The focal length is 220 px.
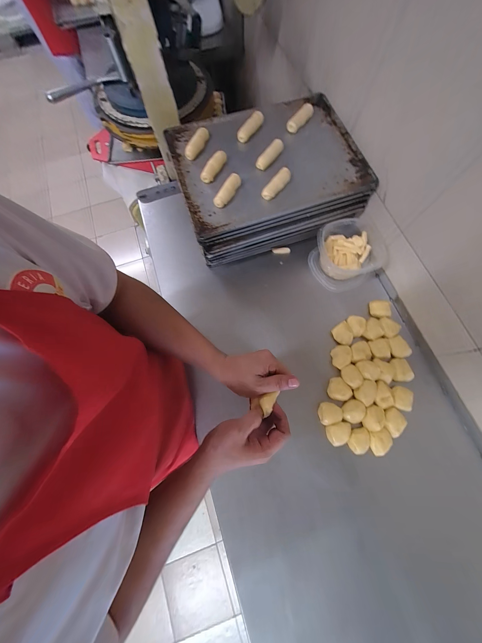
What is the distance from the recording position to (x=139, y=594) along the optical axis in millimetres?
254

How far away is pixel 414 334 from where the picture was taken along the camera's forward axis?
59.2 centimetres

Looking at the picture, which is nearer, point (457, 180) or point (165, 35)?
point (457, 180)

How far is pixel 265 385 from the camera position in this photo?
1.123 ft

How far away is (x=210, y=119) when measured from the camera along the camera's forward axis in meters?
0.585

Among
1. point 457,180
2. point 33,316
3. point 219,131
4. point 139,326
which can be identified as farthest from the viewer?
point 219,131

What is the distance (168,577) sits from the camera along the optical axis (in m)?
1.114

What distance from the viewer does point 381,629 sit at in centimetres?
41.8

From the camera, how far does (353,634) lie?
1.367ft

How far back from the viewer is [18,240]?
0.629 feet

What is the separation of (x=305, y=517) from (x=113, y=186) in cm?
136.1

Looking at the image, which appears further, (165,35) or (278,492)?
(165,35)

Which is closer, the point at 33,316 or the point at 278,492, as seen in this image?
the point at 33,316

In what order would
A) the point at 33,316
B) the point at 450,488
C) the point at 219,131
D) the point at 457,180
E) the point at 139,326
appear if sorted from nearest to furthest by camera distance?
the point at 33,316 < the point at 139,326 < the point at 457,180 < the point at 450,488 < the point at 219,131

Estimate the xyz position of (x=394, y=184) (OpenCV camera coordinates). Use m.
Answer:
(0.377, -0.336, 0.540)

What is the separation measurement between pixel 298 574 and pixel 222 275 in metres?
0.697

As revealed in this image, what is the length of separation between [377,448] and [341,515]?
0.517 feet

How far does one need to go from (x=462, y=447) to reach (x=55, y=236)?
0.875 metres

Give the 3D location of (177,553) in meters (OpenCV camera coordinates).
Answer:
(-0.329, 1.203, 1.138)

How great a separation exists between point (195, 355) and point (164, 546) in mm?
244

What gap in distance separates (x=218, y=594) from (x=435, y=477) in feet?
4.349

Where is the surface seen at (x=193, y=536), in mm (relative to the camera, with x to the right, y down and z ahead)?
(-251, 1132, 1155)

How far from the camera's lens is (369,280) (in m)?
0.633
